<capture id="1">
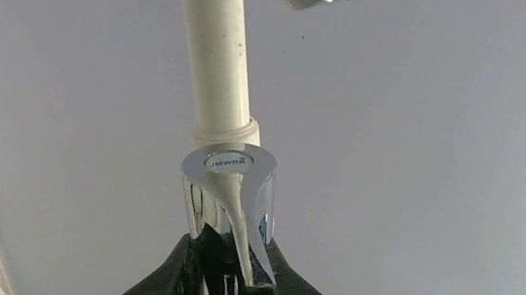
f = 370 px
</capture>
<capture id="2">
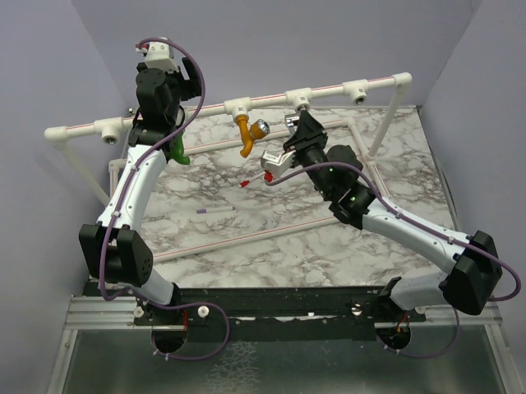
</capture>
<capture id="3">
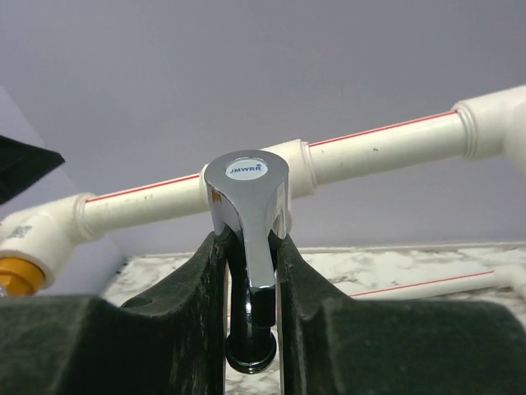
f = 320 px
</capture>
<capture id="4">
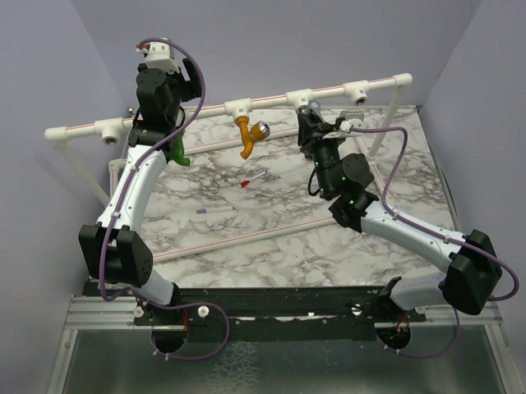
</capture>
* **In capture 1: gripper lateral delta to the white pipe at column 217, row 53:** left by 0.5 cm
